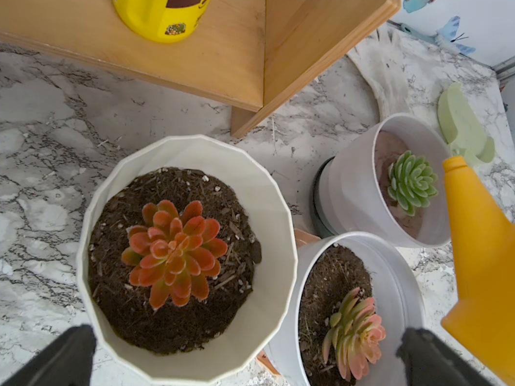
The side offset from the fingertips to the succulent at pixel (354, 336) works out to 8.5 cm right.
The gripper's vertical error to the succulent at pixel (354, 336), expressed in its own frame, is 14.7 cm down.
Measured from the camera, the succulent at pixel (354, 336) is 26.0 cm away.
